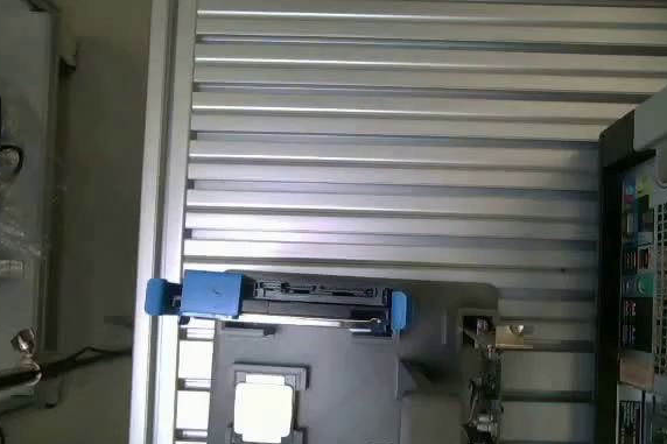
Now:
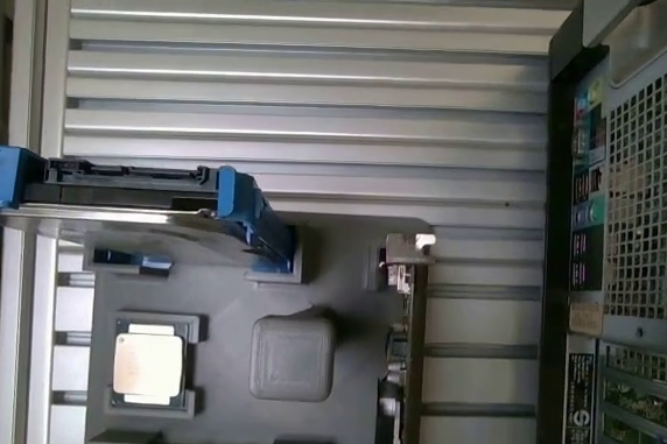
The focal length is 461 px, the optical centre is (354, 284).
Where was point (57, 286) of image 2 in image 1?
[179, 340]
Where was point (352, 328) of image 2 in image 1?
[432, 377]
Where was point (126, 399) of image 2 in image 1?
[244, 438]
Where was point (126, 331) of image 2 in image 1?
[243, 381]
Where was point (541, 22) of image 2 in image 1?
[590, 113]
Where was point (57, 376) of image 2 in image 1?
[179, 417]
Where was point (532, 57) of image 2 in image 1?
[582, 143]
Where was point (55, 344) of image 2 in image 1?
[178, 389]
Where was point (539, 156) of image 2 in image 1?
[590, 229]
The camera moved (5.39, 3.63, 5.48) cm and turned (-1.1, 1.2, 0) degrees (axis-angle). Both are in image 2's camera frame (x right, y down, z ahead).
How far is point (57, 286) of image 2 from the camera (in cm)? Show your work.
In image 1: (179, 340)
Lens distortion: small
Corrected for the turn = (179, 340) rotated by (1.1, -1.2, 0) degrees = (168, 331)
Disparity in x = 168 - 57 = 111 px
Pixels from centre = 168 - 354 = -186 px
Depth = (focal length · move right - pixels from centre · move ahead) / disparity = (461 · 5.39 - (-186) · 5.48) / 111 = (2484.79 - (-1019.28)) / 111 = 3504.07 / 111 = 31.6 cm
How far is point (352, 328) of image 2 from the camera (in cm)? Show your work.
In image 1: (432, 377)
Lens distortion: small
Corrected for the turn = (432, 377) rotated by (1.1, -1.2, 0) degrees = (422, 368)
Disparity in x = 422 - 352 = 70 px
Pixels from centre = 422 - 354 = 68 px
Depth = (focal length · move right - pixels from centre · move ahead) / disparity = (461 · 5.39 - 68 · 5.48) / 70 = (2484.79 - 372.64) / 70 = 2112.15 / 70 = 30.2 cm
